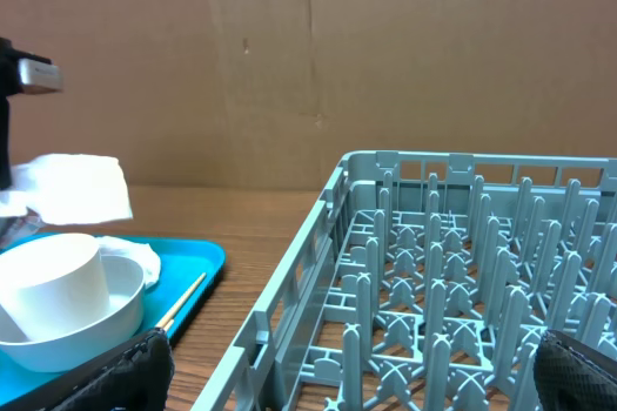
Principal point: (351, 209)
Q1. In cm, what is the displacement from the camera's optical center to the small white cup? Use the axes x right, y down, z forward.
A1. [-23.1, 5.1, 28.2]

